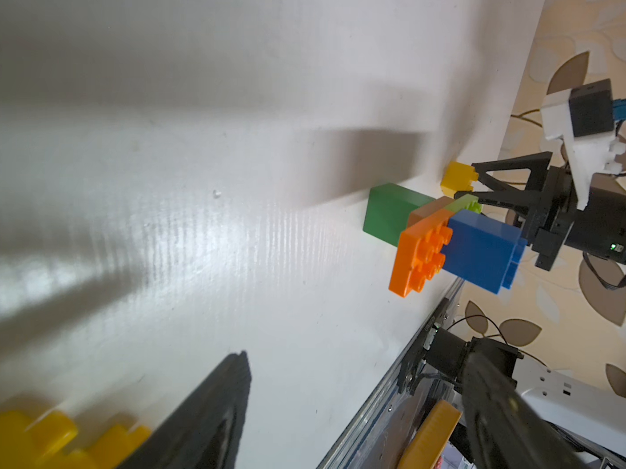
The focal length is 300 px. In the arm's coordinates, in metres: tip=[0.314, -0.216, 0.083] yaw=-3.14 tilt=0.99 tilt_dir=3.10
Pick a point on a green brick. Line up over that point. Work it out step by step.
Green brick: pixel (391, 203)
Spot straight below the gripper: (226, 282)
Error right in the image ≈ 0.114 m
Error up in the image ≈ -0.011 m (as if seen from straight overhead; perspective puts the point's pixel above the landing spot)
Image right, in the arm's axes = (cos(yaw), sin(yaw)) = (cos(-3.14), sin(-3.14)) = (-1.000, -0.002)
Image up, in the arm's axes = (-sin(yaw), cos(yaw)) = (0.002, -1.000)
Move = error right × image right + error up × image up = 0.114 × (-1.000, -0.002) + (-0.011) × (0.002, -1.000) = (-0.114, 0.011) m
Target = tip + move = (0.314, -0.216) + (-0.114, 0.011) = (0.200, -0.205) m
Length of the move = √((-0.114)² + 0.011²) = 0.115 m
Already lined up (within 0.02 m)? 0.115 ≥ 0.02, so no
